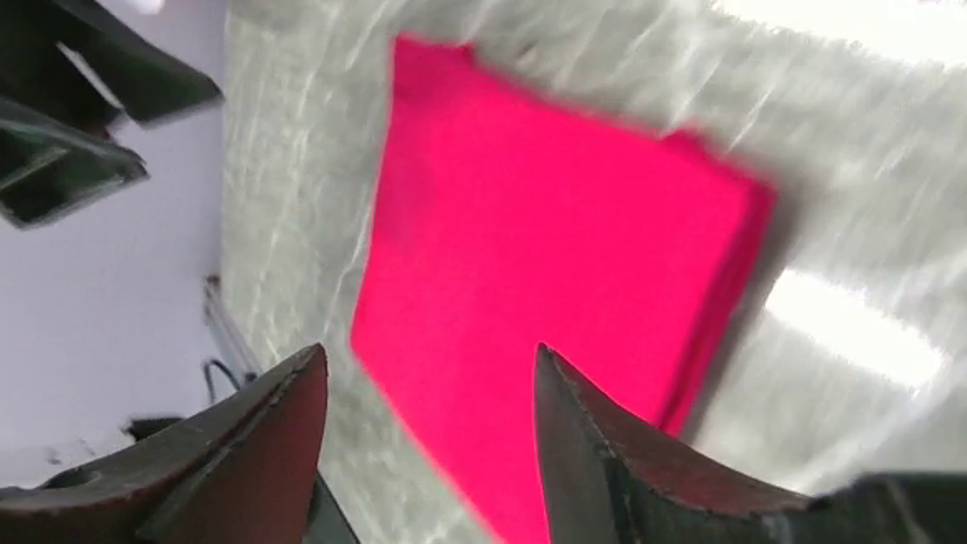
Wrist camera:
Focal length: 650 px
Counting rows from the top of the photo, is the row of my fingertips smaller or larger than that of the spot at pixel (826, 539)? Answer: The row number is smaller for the fingertips.
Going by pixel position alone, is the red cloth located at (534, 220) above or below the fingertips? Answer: The red cloth located at (534, 220) appears above the fingertips in the camera image.
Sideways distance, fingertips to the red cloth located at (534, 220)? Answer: 4 centimetres to the right, roughly.
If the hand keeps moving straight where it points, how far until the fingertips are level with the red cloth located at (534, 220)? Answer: 12 centimetres in the pointing direction.
